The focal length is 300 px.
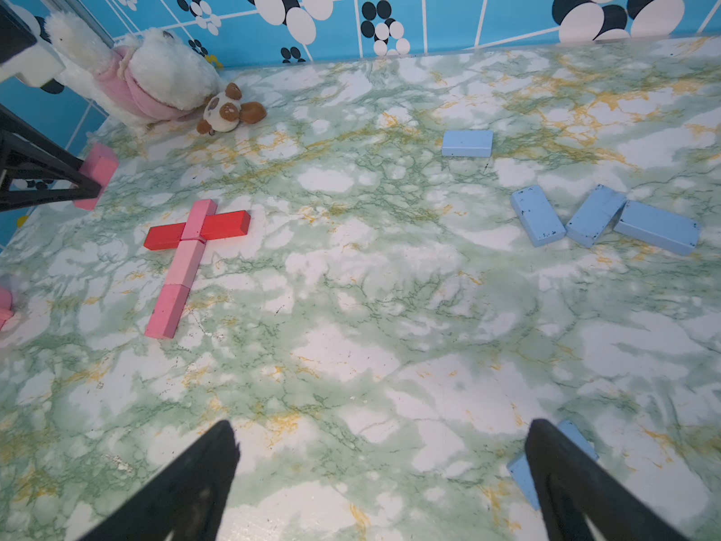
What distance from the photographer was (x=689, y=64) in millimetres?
356

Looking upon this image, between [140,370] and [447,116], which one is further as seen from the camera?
[447,116]

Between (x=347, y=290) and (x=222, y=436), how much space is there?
0.787ft

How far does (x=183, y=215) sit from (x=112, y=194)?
16.5 cm

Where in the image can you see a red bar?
[224,223]

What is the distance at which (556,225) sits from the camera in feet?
0.967

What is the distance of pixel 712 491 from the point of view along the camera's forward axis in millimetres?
204

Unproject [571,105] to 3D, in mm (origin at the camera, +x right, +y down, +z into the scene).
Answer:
(271, -197, 371)

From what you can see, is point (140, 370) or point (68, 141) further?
point (68, 141)

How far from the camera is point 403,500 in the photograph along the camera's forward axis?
0.805 ft

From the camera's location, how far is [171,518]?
0.079 metres

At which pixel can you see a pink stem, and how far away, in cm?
(181,269), 39.5 cm

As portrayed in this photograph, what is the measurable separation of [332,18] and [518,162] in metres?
0.406

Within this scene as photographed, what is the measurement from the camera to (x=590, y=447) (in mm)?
224

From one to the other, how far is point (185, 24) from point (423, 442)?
0.787 metres

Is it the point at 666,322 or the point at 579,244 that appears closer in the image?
the point at 666,322

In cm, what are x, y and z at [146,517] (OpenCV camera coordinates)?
(-4.8, 5.1, 7.1)

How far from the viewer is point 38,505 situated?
0.319m

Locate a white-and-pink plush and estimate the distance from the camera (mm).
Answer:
[144,75], 456 mm

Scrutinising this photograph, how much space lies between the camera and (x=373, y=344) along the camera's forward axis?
11.96 inches
